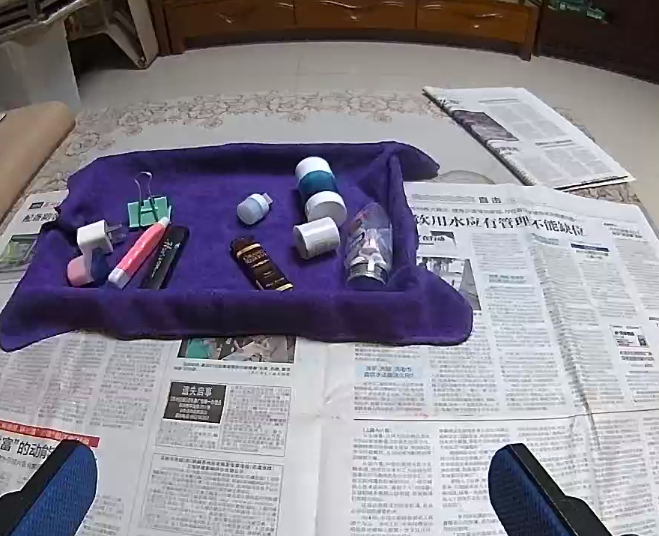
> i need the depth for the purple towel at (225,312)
Somewhere near 33 centimeters.
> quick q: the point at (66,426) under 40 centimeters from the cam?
Yes
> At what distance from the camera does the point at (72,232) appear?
Depth: 40 centimeters.
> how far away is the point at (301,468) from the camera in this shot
The depth is 27 centimeters.
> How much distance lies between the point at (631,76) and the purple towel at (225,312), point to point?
Somewhere around 281 centimeters.
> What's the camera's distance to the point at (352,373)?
Approximately 32 centimeters.
